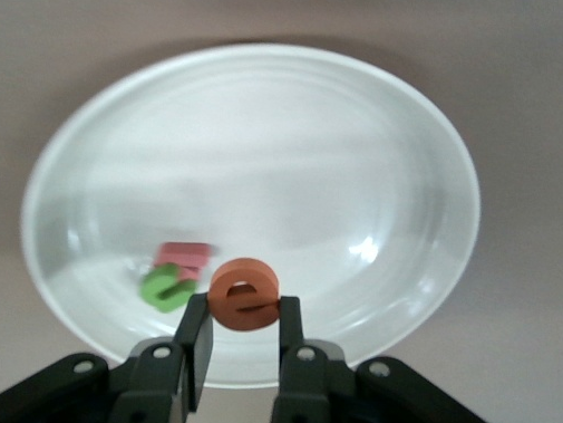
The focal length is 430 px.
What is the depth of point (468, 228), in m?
0.197
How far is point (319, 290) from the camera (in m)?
0.242
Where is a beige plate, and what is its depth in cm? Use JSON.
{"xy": [252, 118], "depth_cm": 18.0}
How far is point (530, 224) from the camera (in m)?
0.236
